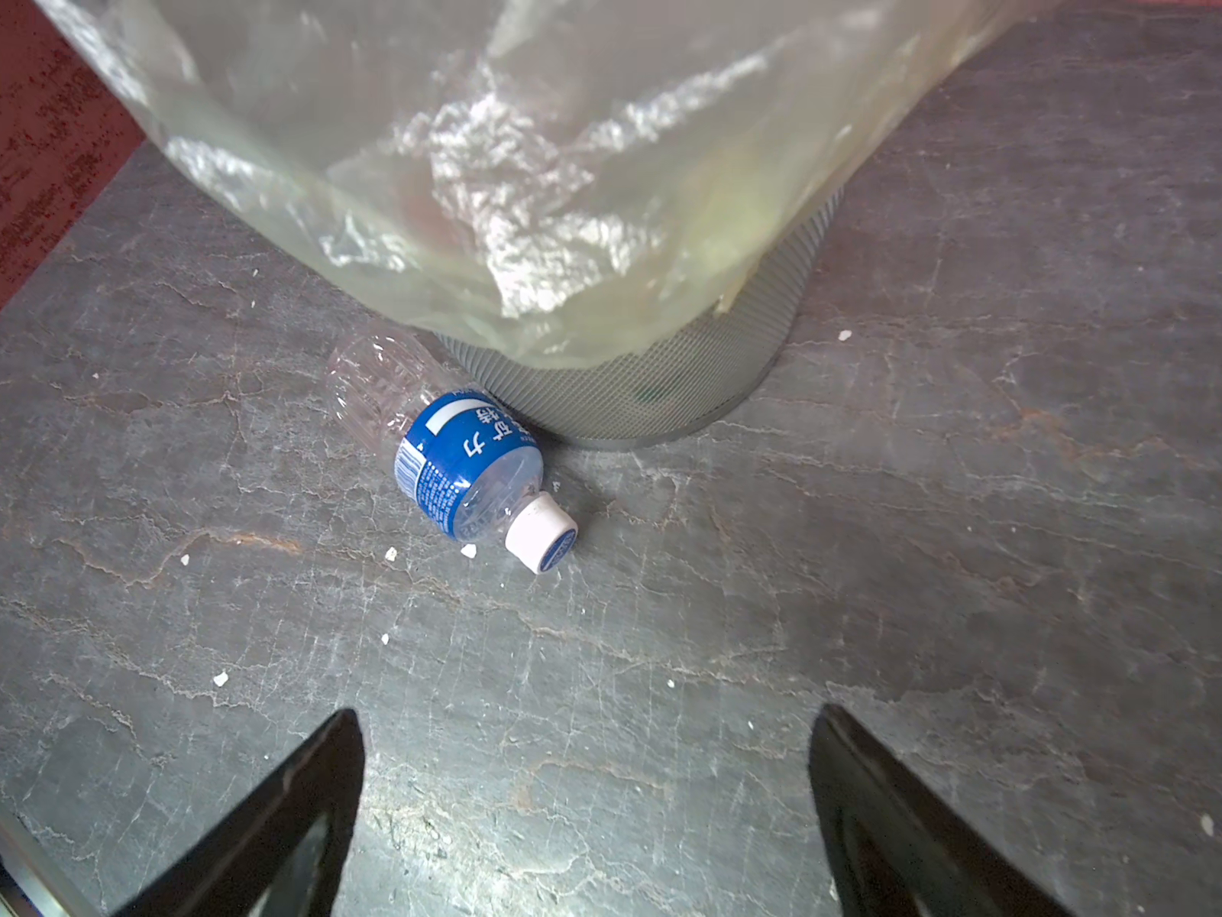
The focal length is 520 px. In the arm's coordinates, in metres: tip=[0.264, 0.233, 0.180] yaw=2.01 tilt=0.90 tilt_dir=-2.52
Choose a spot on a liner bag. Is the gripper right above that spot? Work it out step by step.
Liner bag: pixel (489, 159)
Spot straight below the gripper: (655, 706)
Gap right in the image ≈ -0.001 m
Gap up in the image ≈ 0.079 m
Image right, in the arm's axes = (cos(yaw), sin(yaw)) = (cos(2.01), sin(2.01)) = (-0.425, 0.905)
Image up, in the arm's axes = (-sin(yaw), cos(yaw)) = (-0.905, -0.425)
Move = gap right × image right + gap up × image up = -0.001 × (-0.425, 0.905) + 0.079 × (-0.905, -0.425) = (-0.071, -0.034) m
Target = tip + move = (0.264, 0.233) + (-0.071, -0.034) = (0.193, 0.199) m
Length of the move = √((-0.071)² + (-0.034)²) = 0.079 m
Lined up (within 0.02 m)? 0.079 ≥ 0.02, so no
